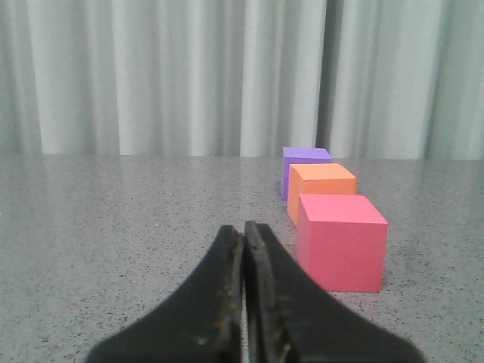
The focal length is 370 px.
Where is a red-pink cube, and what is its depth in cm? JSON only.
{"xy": [342, 228], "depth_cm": 28.4}
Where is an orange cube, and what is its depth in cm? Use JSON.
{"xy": [308, 178], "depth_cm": 38.6}
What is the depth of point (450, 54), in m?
0.712
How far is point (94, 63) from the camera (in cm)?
68.9
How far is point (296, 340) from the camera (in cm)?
5.5
